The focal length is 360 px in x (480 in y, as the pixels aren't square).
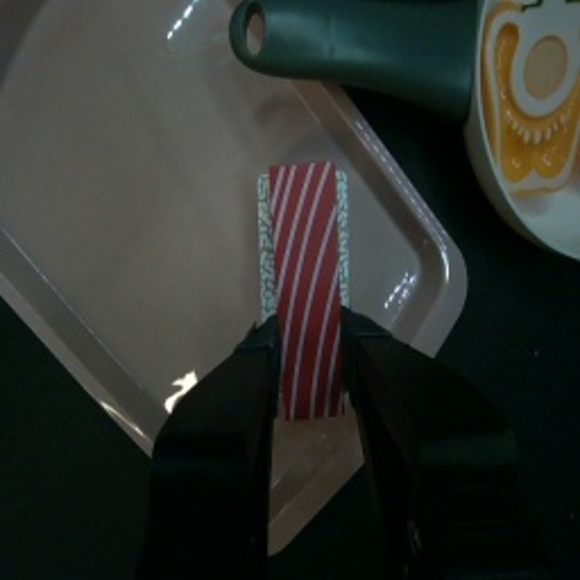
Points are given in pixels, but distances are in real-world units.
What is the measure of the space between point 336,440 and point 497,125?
0.405 feet

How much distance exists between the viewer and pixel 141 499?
6.99 inches

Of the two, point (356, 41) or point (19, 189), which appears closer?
point (356, 41)

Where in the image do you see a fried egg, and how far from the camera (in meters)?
(533, 91), 0.129 meters

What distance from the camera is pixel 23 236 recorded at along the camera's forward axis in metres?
0.158

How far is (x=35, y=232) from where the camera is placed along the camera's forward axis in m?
0.158

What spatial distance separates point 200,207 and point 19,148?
8.1cm

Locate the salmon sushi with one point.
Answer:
(304, 261)

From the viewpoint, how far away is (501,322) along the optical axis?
0.546 feet

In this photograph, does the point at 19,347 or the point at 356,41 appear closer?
the point at 356,41

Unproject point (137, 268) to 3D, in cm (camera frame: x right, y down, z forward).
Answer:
(-7.0, -0.7, 16.1)

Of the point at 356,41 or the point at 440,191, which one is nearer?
the point at 356,41

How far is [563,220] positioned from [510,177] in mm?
29

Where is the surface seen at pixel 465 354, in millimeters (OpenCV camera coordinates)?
(82, 23, 167)

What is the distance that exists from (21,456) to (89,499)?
37 millimetres

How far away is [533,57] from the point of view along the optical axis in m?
0.127

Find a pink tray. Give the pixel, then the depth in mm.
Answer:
(134, 205), 158 mm

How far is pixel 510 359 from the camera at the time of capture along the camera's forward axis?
168mm

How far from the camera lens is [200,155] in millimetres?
156

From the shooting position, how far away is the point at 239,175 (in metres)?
0.157
